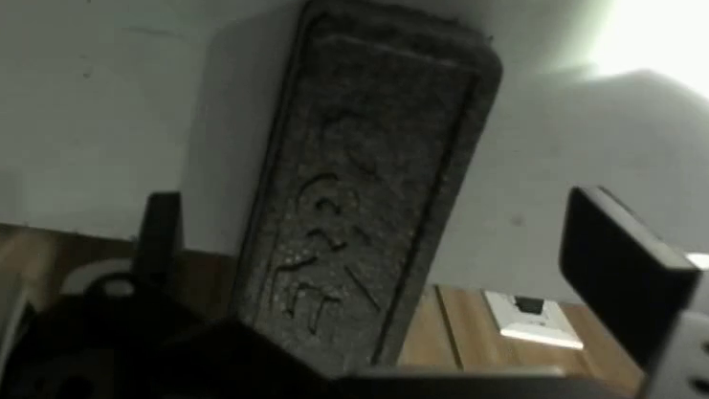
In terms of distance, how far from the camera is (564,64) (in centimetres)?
20.6

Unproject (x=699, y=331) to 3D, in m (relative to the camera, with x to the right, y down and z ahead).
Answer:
(0.046, 0.018, 0.105)

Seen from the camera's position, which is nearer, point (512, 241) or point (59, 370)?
point (59, 370)

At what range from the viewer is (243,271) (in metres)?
0.21

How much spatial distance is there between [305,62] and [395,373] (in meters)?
0.10

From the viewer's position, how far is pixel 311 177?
0.20 m

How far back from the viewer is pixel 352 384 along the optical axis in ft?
0.30

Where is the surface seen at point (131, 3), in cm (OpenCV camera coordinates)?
(-6.6, -5.8, 19.7)

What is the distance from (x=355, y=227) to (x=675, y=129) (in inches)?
3.74

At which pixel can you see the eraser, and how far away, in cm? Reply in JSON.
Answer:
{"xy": [370, 175], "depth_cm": 19.5}

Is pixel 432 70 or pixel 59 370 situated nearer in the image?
pixel 59 370

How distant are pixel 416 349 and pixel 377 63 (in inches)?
23.46

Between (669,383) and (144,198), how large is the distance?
16.8cm

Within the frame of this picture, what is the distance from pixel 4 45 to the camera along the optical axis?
0.660 ft

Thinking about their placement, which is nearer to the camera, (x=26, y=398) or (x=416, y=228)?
(x=26, y=398)

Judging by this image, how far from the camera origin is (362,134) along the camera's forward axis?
19.0 centimetres

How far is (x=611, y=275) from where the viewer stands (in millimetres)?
150

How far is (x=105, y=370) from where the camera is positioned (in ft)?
0.37

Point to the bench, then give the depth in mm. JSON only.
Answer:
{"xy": [41, 37], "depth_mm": 201}
